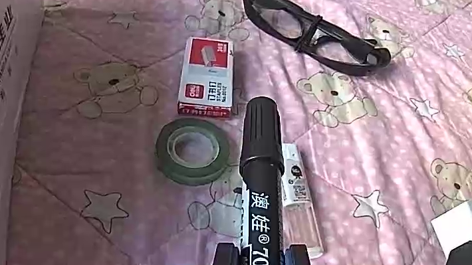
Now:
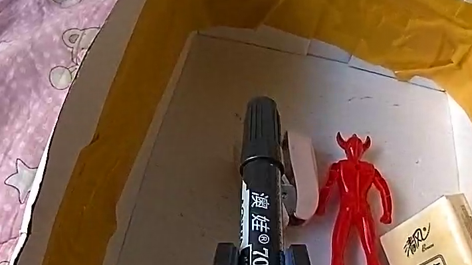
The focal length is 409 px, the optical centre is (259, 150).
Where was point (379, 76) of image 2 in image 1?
out of view
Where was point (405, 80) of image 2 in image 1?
hidden
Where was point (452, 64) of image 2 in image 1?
out of view
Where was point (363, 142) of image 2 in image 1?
out of view
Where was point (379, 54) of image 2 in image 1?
out of view
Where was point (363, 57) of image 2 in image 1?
out of view
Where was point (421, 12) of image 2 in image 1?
out of view
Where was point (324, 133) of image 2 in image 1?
out of view
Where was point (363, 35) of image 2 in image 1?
out of view
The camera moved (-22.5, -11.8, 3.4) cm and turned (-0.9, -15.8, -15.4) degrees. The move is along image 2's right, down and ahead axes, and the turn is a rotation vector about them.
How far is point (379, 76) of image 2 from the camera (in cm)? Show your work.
Same point in image 1: out of view, so can't triangulate
Estimated depth ≈ 32.0 cm
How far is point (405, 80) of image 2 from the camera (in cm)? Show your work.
Same point in image 1: hidden, so can't triangulate
Estimated depth ≈ 31.9 cm
